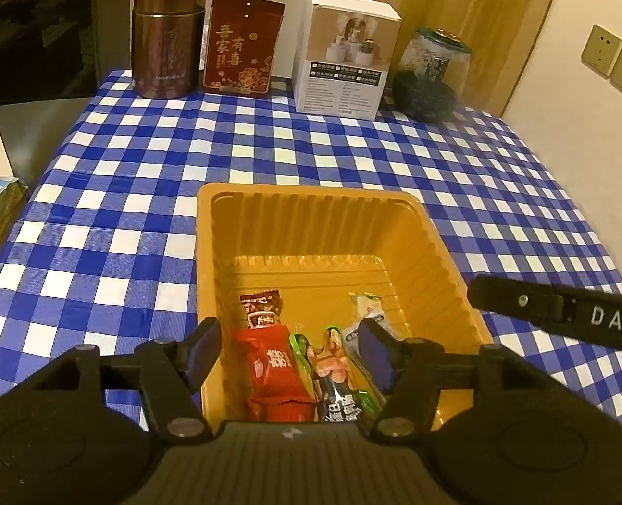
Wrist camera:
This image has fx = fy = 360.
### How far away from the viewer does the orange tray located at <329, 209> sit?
Approximately 326 millimetres.

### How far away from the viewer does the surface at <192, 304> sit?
Approximately 284 millimetres.

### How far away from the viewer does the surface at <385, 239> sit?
Approximately 360 millimetres.

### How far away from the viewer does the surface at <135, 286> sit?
Approximately 279 millimetres.

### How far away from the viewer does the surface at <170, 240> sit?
Approximately 320 millimetres.

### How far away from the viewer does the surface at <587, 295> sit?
Approximately 105 millimetres.

